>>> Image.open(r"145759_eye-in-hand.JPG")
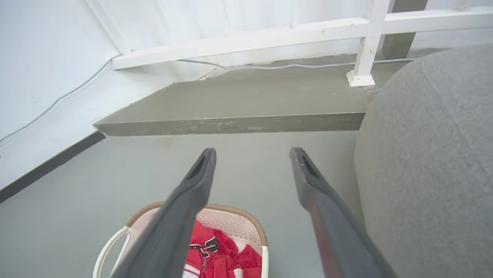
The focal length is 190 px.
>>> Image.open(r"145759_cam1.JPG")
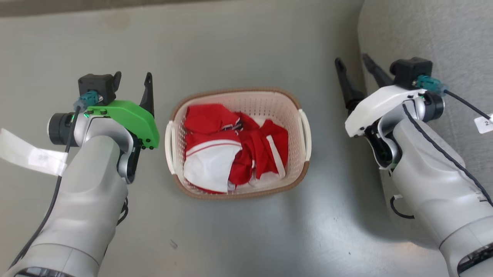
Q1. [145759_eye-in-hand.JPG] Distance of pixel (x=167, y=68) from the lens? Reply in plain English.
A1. Estimated at 81.4 centimeters.

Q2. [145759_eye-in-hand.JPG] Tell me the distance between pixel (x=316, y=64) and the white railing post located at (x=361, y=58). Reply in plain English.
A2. roughly 19.5 centimeters

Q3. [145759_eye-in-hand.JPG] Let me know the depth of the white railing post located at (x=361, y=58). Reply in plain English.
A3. 54.5 centimeters or so.

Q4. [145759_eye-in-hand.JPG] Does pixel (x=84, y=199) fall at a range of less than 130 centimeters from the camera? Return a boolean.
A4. True

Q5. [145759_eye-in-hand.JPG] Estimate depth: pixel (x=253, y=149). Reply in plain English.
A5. Depth: 60.4 centimeters.

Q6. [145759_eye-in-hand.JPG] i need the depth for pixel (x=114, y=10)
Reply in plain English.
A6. Estimated at 60.5 centimeters.

